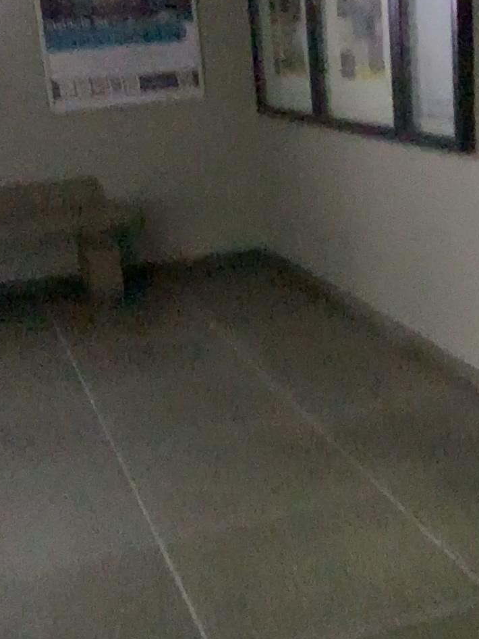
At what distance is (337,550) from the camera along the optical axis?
2913mm

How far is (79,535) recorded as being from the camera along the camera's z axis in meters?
3.16

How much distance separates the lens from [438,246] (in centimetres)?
413

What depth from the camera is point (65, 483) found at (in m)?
3.55

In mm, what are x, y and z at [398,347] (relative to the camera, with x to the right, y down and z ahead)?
(685, 121, 4590)

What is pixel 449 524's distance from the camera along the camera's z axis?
2995mm

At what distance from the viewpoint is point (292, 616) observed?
8.56 ft

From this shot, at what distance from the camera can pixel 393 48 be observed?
4.17 m

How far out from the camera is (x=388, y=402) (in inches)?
157

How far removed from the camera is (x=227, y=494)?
11.0 ft
